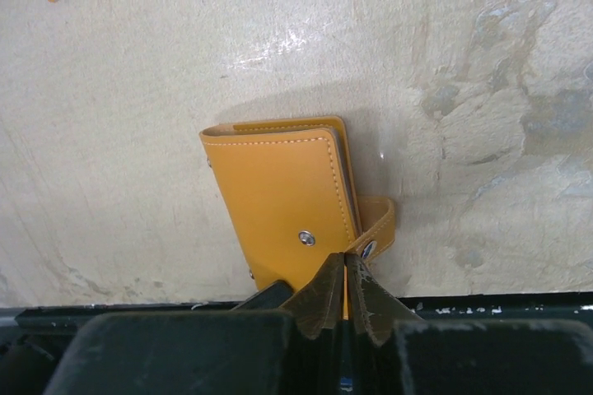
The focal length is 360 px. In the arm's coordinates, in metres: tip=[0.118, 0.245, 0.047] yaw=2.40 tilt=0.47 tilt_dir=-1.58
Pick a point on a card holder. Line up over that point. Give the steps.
Card holder: pixel (301, 217)
Going straight down, the gripper lands at: (363, 235)
Error right in the image ~ -0.026 m
Error up in the image ~ 0.012 m
Image right, in the arm's axes = (cos(yaw), sin(yaw)) = (cos(2.40), sin(2.40)) = (-0.737, 0.675)
Image up, in the arm's axes = (-sin(yaw), cos(yaw)) = (-0.675, -0.737)
Move = error right * image right + error up * image up = -0.026 * (-0.737, 0.675) + 0.012 * (-0.675, -0.737) = (0.011, -0.026) m
New position = tip + move = (0.118, 0.245) + (0.011, -0.026) = (0.129, 0.219) m
Length of the move = sqrt(0.011**2 + (-0.026)**2) = 0.028 m
Already lined up (within 0.02 m)? 0.028 >= 0.02, so no
